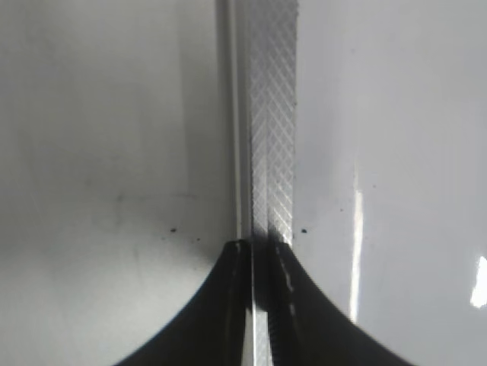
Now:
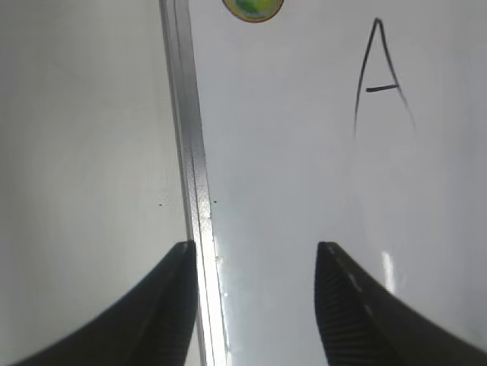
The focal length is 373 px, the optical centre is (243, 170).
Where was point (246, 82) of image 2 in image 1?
out of view
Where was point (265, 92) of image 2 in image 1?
out of view
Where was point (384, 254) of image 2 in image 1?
out of view
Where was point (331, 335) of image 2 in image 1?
on the gripper
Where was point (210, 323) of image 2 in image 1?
out of view
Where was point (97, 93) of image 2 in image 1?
out of view
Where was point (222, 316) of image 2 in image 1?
out of view
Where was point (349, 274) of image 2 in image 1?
on the gripper
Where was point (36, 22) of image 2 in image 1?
out of view
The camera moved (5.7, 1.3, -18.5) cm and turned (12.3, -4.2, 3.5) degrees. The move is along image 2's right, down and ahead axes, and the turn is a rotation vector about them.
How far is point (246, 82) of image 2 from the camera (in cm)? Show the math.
In image 1: out of view, so can't triangulate
Depth ≈ 30.2 cm
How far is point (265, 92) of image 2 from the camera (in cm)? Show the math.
In image 1: out of view, so can't triangulate
Depth ≈ 30.8 cm
